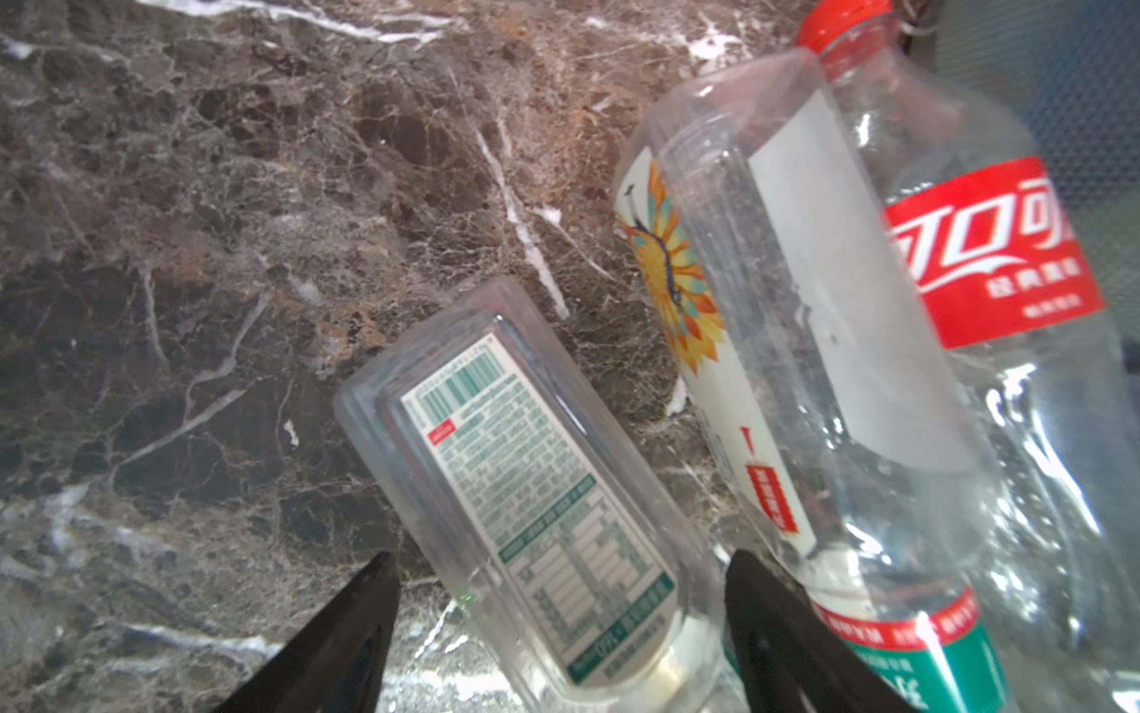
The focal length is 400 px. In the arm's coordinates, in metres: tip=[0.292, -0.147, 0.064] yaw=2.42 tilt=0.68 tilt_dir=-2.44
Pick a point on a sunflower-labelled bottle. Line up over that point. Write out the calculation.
Sunflower-labelled bottle: at (852, 454)
Going straight down, the gripper lands at: (555, 575)
Gap right in the image ~ 0.074 m
Gap up in the image ~ 0.025 m
Image right, in the arm's axes = (cos(yaw), sin(yaw)) = (cos(2.42), sin(2.42)) = (-0.751, 0.661)
Image up, in the arm's axes = (-sin(yaw), cos(yaw)) = (-0.661, -0.751)
Move = gap right * image right + gap up * image up = 0.074 * (-0.751, 0.661) + 0.025 * (-0.661, -0.751) = (-0.072, 0.030) m
Target = tip + move = (0.292, -0.147) + (-0.072, 0.030) = (0.220, -0.117) m
Length of the move = sqrt((-0.072)**2 + 0.030**2) = 0.078 m
Lined up before the move (within 0.02 m)? 0.078 >= 0.02, so no
